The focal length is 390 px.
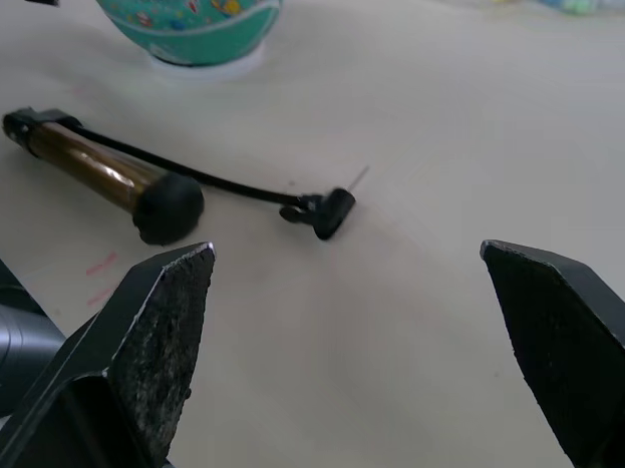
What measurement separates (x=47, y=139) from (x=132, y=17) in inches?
4.84

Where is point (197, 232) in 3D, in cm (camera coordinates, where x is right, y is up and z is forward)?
(-7.4, 0.1, 25.2)

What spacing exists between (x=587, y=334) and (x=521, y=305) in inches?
0.81

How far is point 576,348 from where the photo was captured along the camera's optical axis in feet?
0.218

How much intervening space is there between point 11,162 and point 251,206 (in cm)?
21.1

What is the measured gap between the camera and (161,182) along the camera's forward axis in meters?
0.228

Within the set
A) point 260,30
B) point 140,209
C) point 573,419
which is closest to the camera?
point 573,419

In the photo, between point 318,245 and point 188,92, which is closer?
point 318,245

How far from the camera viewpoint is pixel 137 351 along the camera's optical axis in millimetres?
62

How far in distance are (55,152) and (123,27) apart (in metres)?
0.130

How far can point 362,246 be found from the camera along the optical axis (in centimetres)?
23.7

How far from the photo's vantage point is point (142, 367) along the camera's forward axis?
0.063m

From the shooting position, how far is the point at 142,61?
407 mm

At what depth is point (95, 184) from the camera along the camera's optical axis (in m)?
0.250

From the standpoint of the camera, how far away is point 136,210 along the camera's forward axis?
8.82 inches

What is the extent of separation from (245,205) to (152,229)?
62 mm

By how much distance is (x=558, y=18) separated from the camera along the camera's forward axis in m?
0.437

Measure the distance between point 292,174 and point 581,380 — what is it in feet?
0.749

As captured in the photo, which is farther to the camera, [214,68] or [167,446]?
[214,68]

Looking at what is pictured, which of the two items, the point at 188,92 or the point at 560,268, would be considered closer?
the point at 560,268

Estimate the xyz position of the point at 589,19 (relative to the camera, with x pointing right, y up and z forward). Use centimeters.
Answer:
(31.1, 24.1, 43.2)

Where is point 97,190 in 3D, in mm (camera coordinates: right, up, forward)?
(-139, 28, 251)

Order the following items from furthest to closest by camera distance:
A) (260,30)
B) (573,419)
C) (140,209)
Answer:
1. (260,30)
2. (140,209)
3. (573,419)
